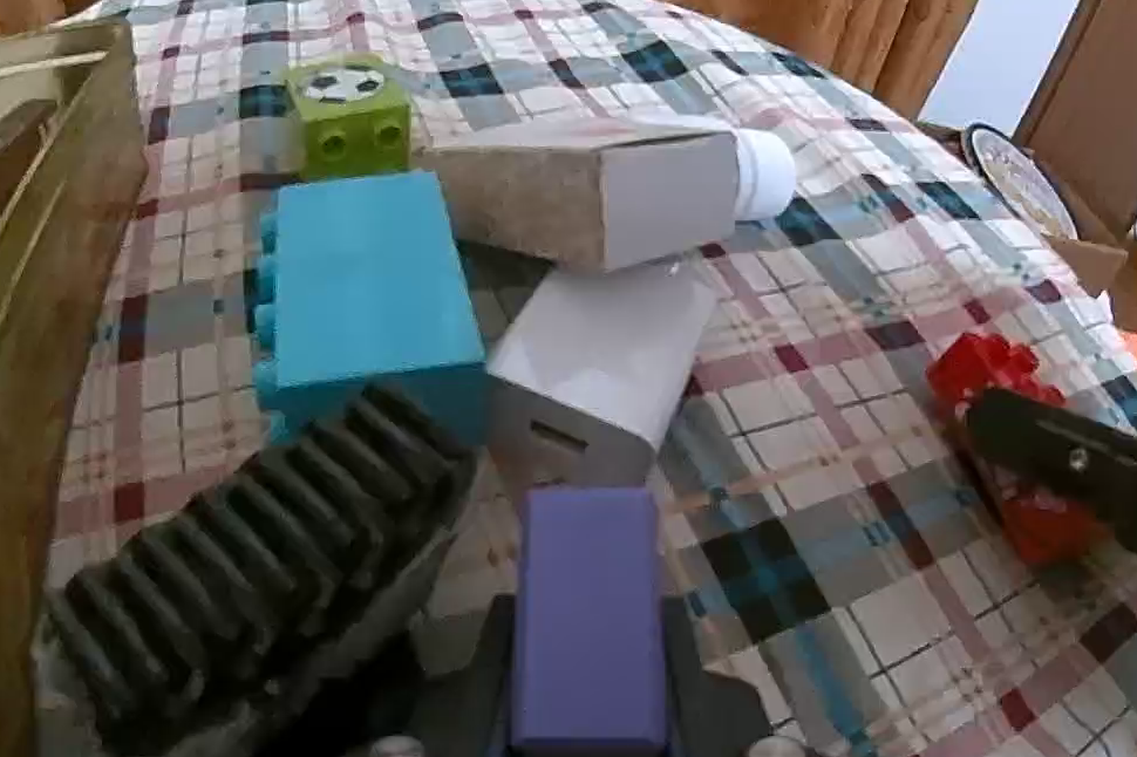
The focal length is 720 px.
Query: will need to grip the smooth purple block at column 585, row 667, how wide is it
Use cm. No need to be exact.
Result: 2 centimetres
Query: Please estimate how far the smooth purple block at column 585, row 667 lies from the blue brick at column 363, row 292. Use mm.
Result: 84 millimetres
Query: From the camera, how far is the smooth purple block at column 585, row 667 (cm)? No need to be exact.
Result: 9 centimetres
